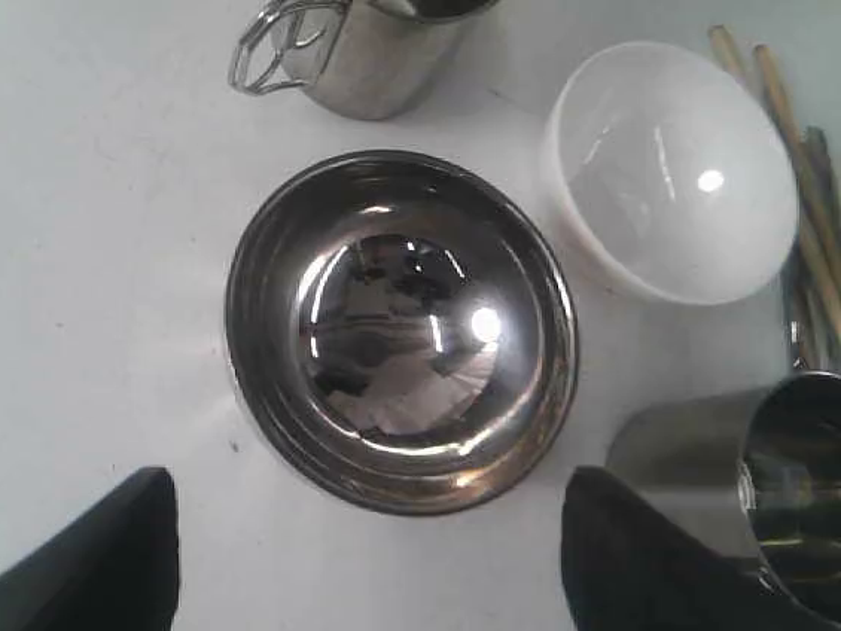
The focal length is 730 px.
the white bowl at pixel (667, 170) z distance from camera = 36cm
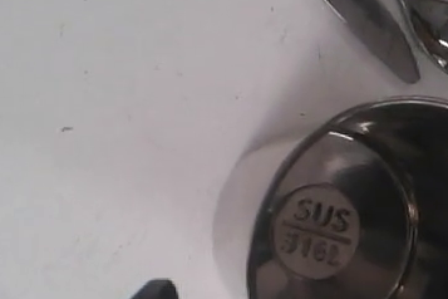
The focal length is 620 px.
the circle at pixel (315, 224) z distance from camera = 22cm
